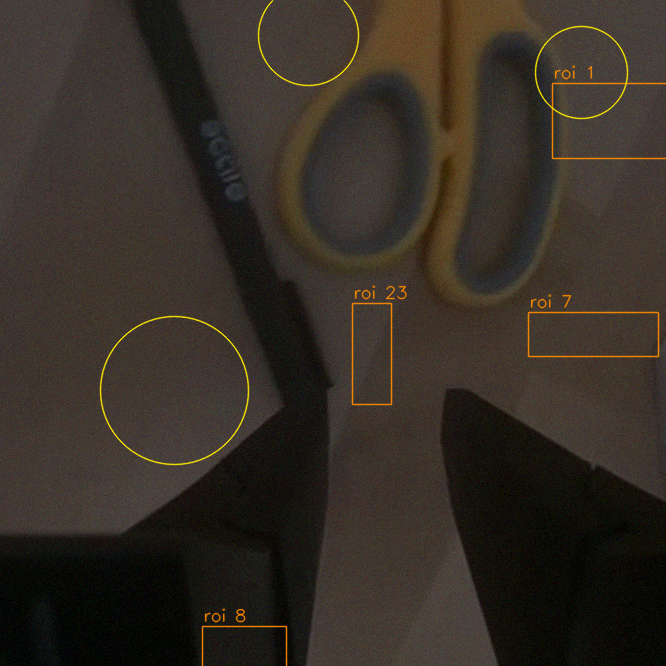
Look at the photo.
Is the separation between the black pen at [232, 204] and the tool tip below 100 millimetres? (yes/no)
yes
